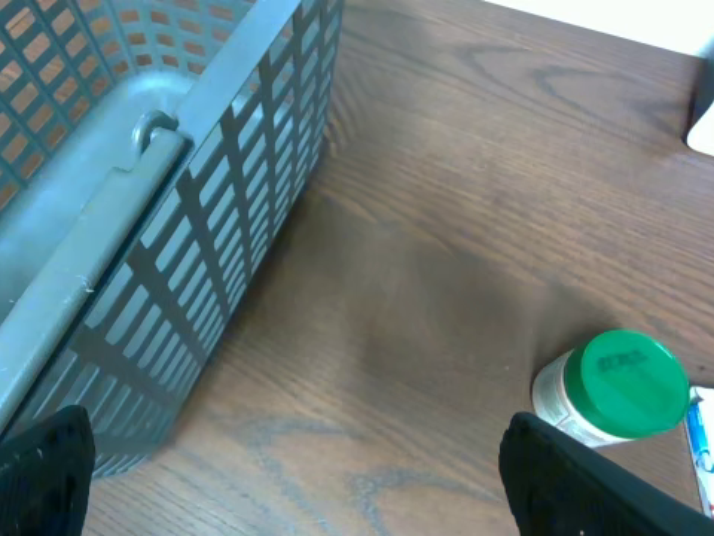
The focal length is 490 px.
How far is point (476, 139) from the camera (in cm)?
48.7
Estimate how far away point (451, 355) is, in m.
0.396
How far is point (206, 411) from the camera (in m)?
0.385
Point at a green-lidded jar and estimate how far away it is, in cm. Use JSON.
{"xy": [610, 392], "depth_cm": 29.7}
